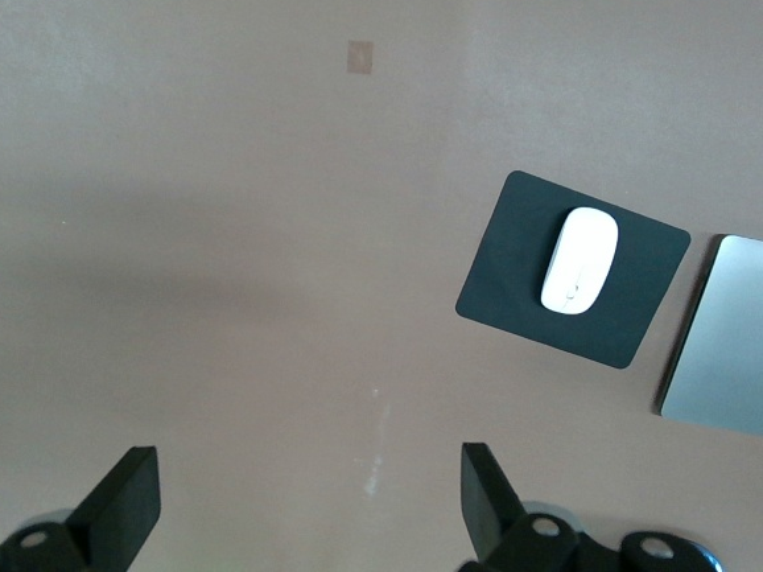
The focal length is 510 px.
the mouse, width
A. 9 cm
B. 4 cm
C. 6 cm
C
What's the biggest dimension of the mouse?
A. 1 cm
B. 5 cm
C. 11 cm
D. 3 cm
C
distance from camera to the mouse?
A. 52 cm
B. 92 cm
A
